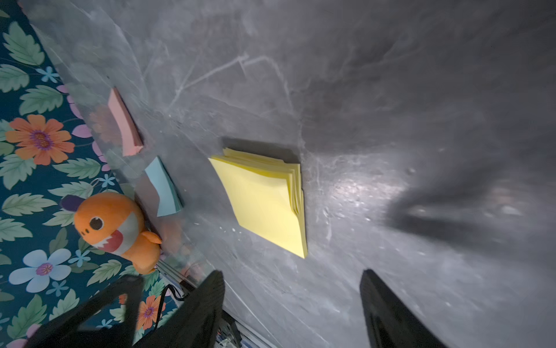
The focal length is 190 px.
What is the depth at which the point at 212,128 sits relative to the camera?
0.169 m

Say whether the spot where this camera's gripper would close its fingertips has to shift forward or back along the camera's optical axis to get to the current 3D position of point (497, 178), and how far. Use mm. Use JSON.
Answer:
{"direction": "back", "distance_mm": 20}

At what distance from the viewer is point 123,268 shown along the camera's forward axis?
57.2 centimetres

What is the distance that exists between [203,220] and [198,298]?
20.0cm

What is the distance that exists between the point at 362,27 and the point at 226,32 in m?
0.084

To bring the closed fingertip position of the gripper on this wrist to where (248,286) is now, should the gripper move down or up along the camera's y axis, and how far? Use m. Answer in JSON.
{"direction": "down", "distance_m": 0.092}

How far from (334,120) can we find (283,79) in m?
0.037

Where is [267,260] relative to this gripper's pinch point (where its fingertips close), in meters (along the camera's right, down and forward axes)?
(-0.019, 0.036, 0.105)

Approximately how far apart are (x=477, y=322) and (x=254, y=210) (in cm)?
14.9

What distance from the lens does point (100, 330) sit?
14.7cm

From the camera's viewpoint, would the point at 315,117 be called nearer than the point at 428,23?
No

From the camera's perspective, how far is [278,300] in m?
0.219

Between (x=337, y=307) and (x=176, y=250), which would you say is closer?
(x=337, y=307)

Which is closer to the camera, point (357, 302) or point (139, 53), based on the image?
point (357, 302)

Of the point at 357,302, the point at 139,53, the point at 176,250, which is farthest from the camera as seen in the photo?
the point at 176,250

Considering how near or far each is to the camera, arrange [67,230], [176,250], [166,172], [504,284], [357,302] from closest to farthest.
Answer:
[504,284]
[357,302]
[166,172]
[176,250]
[67,230]

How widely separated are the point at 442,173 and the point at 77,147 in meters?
0.714

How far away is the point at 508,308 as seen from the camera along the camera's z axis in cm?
9.0

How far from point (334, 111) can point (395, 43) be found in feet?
0.116

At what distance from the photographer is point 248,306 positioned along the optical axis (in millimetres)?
282

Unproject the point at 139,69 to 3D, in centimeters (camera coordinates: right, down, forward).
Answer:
(-15.4, -9.9, 20.4)

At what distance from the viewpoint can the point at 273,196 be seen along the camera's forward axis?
142 mm

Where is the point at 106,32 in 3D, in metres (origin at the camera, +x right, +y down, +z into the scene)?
(-0.199, -0.142, 0.215)

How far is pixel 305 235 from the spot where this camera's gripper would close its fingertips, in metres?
0.058

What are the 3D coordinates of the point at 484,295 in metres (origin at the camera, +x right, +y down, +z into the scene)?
(0.096, 0.057, 0.093)

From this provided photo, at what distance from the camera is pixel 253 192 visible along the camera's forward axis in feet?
0.512

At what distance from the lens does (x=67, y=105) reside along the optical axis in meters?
0.472
